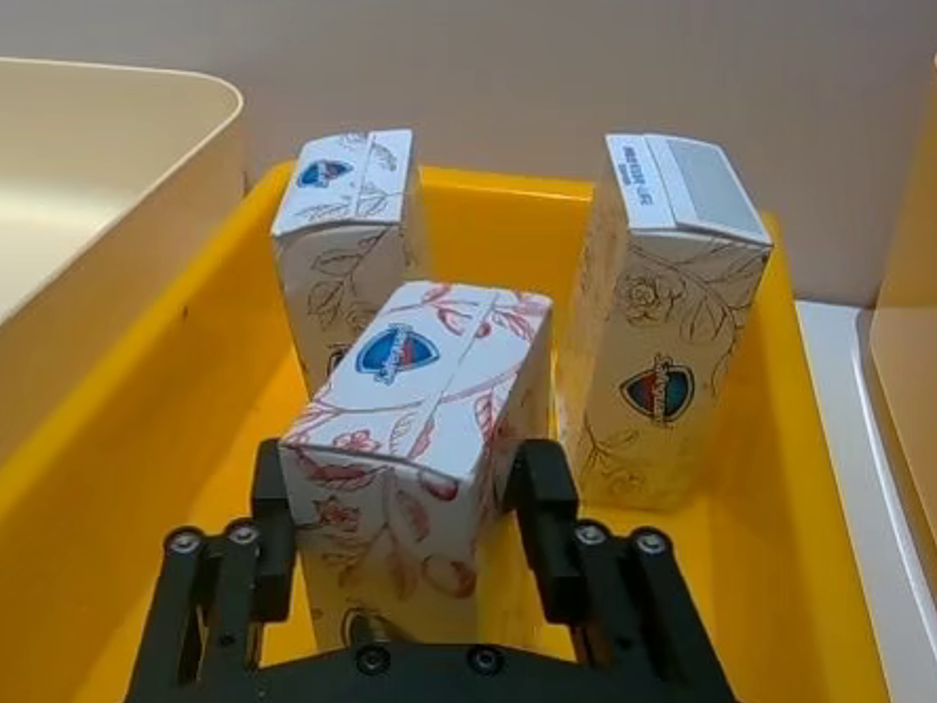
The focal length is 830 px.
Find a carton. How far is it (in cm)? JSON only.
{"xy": [678, 248], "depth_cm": 20.4}
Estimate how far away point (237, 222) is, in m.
0.28
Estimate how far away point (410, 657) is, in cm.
12.1
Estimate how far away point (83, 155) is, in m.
0.43
